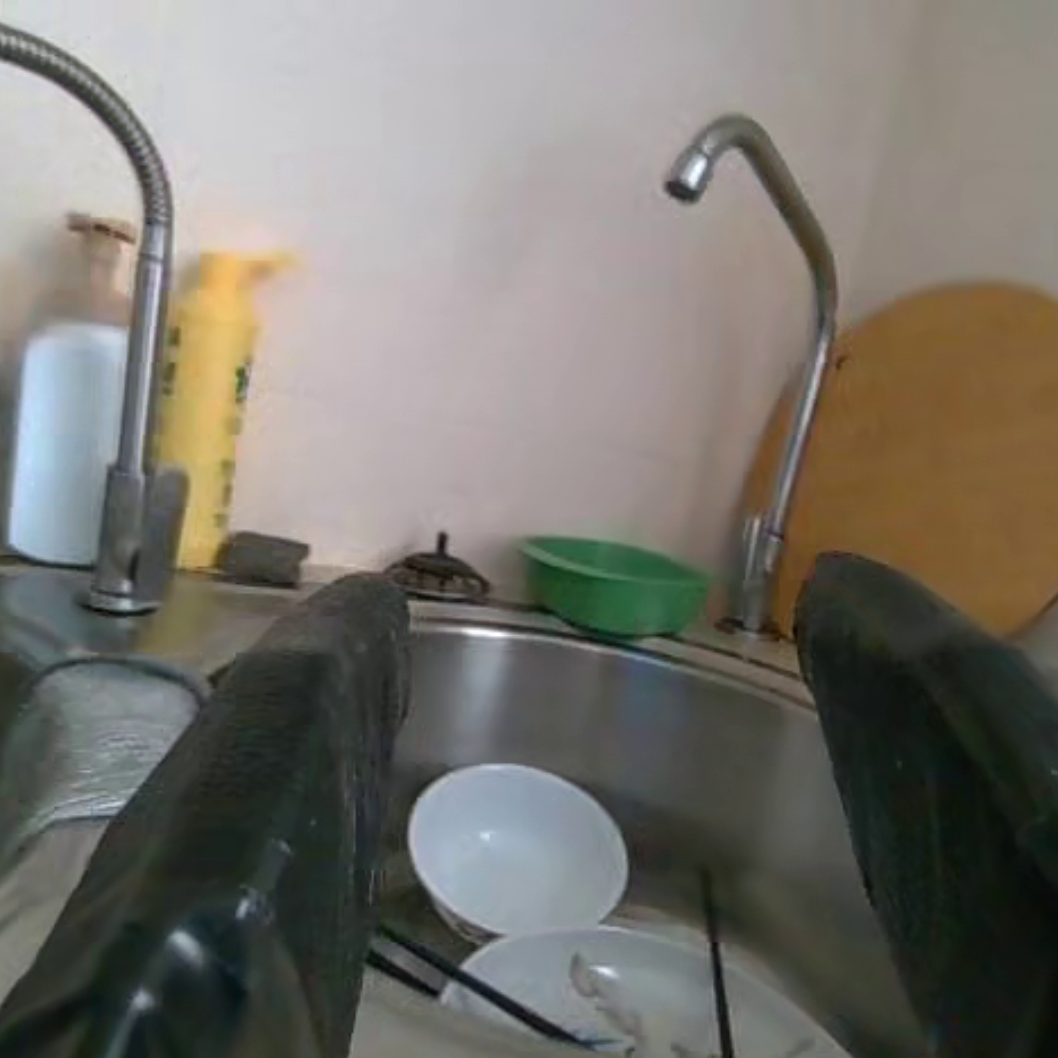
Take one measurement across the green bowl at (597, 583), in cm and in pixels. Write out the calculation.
True size: about 12.2 cm
Edge pixels: (529, 567), (698, 609)
Size in the image = sqrt((698 - 529)^2 + (609 - 567)^2) = 174 px
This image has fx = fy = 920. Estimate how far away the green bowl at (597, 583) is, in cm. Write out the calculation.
Distance = focal length * true size / size in the image = 920 * 12.2 / 174 = 64.5 cm
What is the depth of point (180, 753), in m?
0.066
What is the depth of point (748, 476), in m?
0.800
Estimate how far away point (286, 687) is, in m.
0.070
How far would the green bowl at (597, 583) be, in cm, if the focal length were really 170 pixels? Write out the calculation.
Distance = focal length * true size / size in the image = 170 * 12.2 / 174 = 11.9 cm
